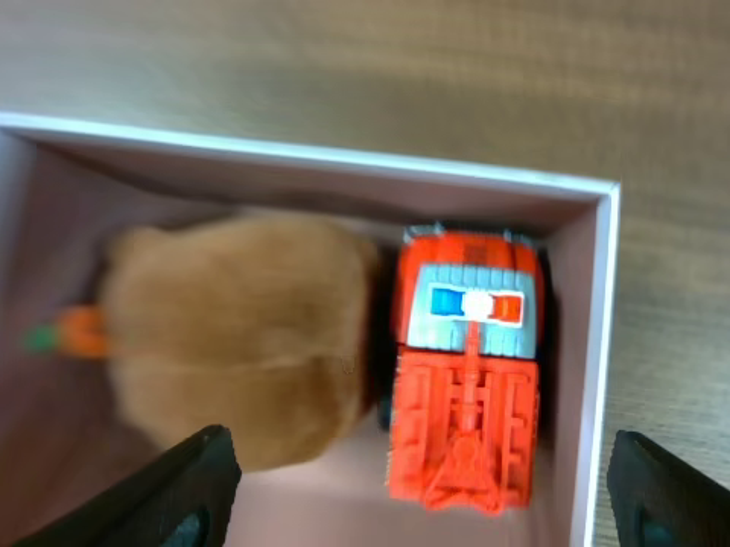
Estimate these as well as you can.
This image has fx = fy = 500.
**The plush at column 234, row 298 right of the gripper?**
No.

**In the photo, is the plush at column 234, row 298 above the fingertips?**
Yes.

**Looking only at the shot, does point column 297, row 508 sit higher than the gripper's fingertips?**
No.

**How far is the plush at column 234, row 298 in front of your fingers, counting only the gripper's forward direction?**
Depth-wise, along the approach, the plush at column 234, row 298 lies in front of the fingers by 59 mm.

